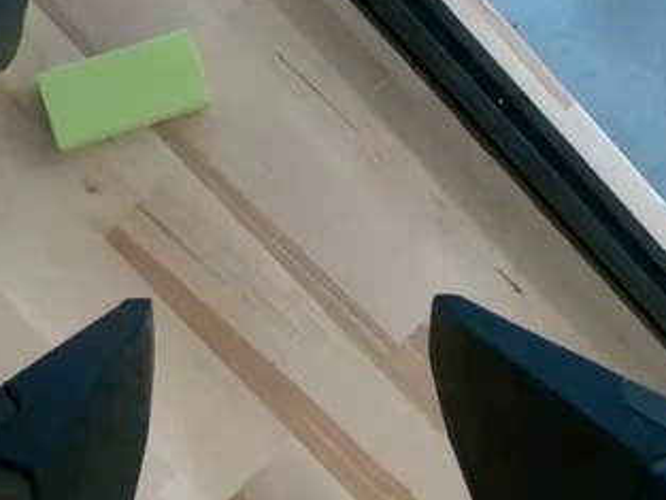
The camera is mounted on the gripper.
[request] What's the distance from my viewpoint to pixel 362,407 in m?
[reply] Approx. 0.297 metres.
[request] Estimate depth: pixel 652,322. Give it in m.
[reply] Approx. 0.329 metres.
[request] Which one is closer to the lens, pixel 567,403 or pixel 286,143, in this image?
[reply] Pixel 567,403.
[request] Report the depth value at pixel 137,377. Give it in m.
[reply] Approx. 0.091 metres.
